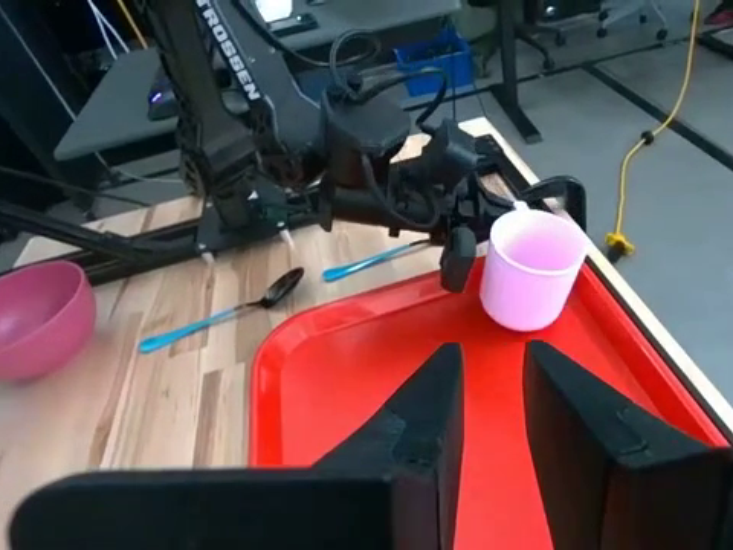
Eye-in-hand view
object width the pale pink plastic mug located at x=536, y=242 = 7.8 centimeters
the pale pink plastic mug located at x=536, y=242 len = 11.6 centimeters
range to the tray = 51.1 centimeters
